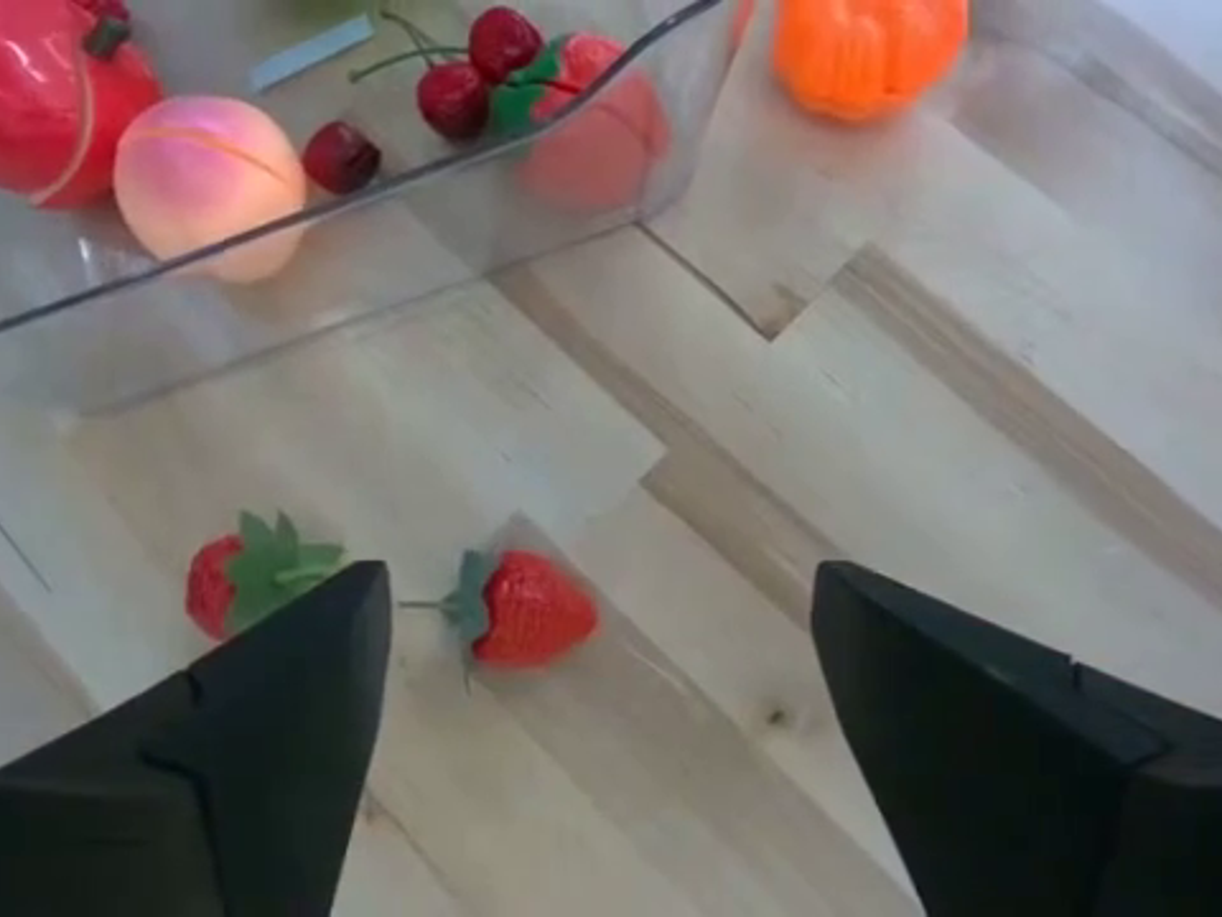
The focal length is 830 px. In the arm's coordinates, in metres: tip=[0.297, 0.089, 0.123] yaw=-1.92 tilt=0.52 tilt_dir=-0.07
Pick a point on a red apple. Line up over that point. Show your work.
Red apple: at (36, 90)
Going straight down, the gripper lands at: (660, 584)
Offset right in the image ≈ -0.166 m
Offset up in the image ≈ 0.135 m
Image right, in the arm's axes = (cos(yaw), sin(yaw)) = (cos(-1.92), sin(-1.92)) = (-0.342, -0.940)
Image up, in the arm's axes = (-sin(yaw), cos(yaw)) = (0.940, -0.342)
Move = offset right × image right + offset up × image up = -0.166 × (-0.342, -0.940) + 0.135 × (0.940, -0.342) = (0.184, 0.110) m
Target = tip + move = (0.297, 0.089) + (0.184, 0.110) = (0.481, 0.199) m
Distance to move = √(0.184² + 0.110²) = 0.214 m
Lined up before moving (within 0.02 m)? 0.214 ≥ 0.02, so no
